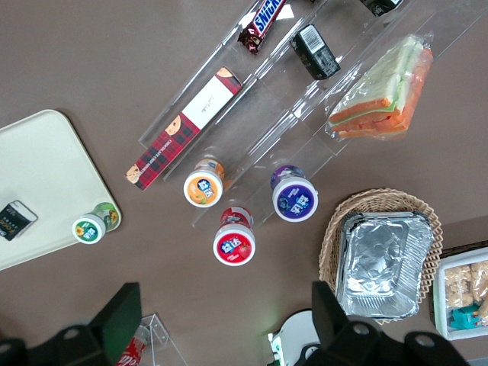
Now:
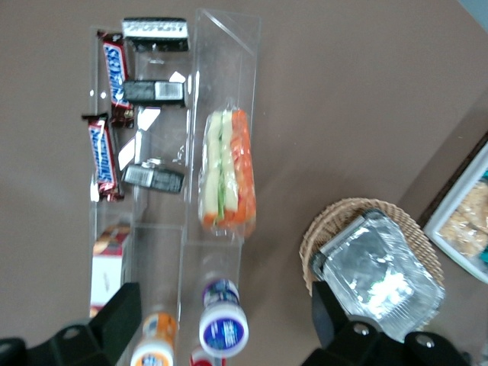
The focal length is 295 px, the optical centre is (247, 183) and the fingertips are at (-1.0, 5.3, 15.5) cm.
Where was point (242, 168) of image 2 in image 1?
[414, 91]
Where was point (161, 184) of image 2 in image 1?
[320, 60]
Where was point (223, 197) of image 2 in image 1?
[398, 98]
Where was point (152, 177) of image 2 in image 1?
[320, 48]
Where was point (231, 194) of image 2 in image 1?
[402, 101]
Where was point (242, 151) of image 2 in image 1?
[420, 79]
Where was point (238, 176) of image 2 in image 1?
[411, 94]
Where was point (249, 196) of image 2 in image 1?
[408, 115]
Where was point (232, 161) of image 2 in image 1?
[410, 80]
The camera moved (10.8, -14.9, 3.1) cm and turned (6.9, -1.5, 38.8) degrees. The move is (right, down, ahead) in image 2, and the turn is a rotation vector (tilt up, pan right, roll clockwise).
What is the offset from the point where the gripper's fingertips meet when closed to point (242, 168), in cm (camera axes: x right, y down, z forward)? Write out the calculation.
In image 1: (414, 91)
Lens distortion: small
Corrected for the turn = (414, 91) rotated by (-6.9, 1.5, -38.8) degrees = (335, 43)
Parallax in y = 43 - 168 = -125 px
Pixels from centre = 43 - 183 = -140 px
Depth = (focal length * move down - pixels from centre * move ahead) / parallax = (295 * (-14.9) - (-140) * 3.1) / (-125) = (-4395.5 - (-434)) / (-125) = -3961.5 / (-125) = 31.7 cm
Right of the camera = (x - centre x) * depth / focal length = (242 - 247) * 31.7 / 295 = -0.5 cm
Down from the camera = (y - centre y) * depth / focal length = (168 - 183) * 31.7 / 295 = -1.6 cm
From the fingertips = (right, down, depth) - fingertips = (-0.5, -1.6, 31.7) - (-1.0, 5.3, 15.5) = (0.5, -6.9, 16.2) cm
Between the fingers? no
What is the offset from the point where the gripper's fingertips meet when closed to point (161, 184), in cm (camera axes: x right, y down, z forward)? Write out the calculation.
In image 1: (320, 60)
Lens distortion: small
Corrected for the turn = (320, 60) rotated by (-6.9, 1.5, -38.8) degrees = (246, 77)
Parallax in y = 77 - 184 = -107 px
Pixels from centre = 77 - 183 = -106 px
Depth = (focal length * move down - pixels from centre * move ahead) / parallax = (295 * (-14.9) - (-106) * 3.1) / (-107) = (-4395.5 - (-328.6)) / (-107) = -4066.9 / (-107) = 38.0 cm
Right of the camera = (x - centre x) * depth / focal length = (161 - 247) * 38.0 / 295 = -11.1 cm
Down from the camera = (y - centre y) * depth / focal length = (184 - 183) * 38.0 / 295 = 0.1 cm
From the fingertips = (right, down, depth) - fingertips = (-11.1, 0.1, 38.0) - (-1.0, 5.3, 15.5) = (-10.1, -5.2, 22.5) cm
Between the fingers? no
